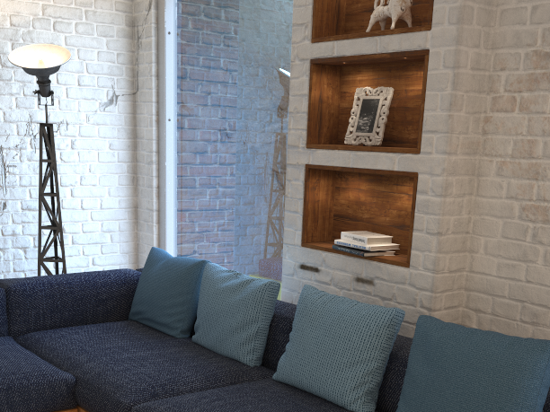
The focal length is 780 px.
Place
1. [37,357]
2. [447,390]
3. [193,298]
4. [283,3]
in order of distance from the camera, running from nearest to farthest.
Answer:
[447,390]
[37,357]
[193,298]
[283,3]

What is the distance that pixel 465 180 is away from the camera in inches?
122

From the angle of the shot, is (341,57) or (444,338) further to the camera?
(341,57)

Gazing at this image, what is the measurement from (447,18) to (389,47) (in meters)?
0.29

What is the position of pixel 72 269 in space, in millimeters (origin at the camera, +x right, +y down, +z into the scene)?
(-1312, 408, 5095)

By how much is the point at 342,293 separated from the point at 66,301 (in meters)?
1.46

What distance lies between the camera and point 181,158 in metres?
5.05

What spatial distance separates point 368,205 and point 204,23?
5.79ft

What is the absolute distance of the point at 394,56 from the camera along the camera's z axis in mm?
3248

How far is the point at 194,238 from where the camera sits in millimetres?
4970

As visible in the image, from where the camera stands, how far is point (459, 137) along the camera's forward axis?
3059 millimetres

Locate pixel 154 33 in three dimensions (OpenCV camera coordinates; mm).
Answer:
(-734, -1014, 5090)

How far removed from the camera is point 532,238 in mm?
2930

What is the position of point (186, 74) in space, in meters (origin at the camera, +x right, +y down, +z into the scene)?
(-0.53, -0.76, 4.97)

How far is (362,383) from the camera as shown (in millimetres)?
2770

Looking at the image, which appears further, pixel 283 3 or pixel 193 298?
pixel 283 3

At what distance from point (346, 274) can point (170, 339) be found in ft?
3.06

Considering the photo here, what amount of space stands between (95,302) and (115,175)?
4.44 feet

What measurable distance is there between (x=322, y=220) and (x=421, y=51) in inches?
36.9

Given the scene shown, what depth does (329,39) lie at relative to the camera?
11.6 ft

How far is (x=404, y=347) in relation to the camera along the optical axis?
2.88m

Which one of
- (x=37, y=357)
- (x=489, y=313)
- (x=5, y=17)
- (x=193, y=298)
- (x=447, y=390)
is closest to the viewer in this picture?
(x=447, y=390)

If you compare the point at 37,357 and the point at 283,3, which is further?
the point at 283,3
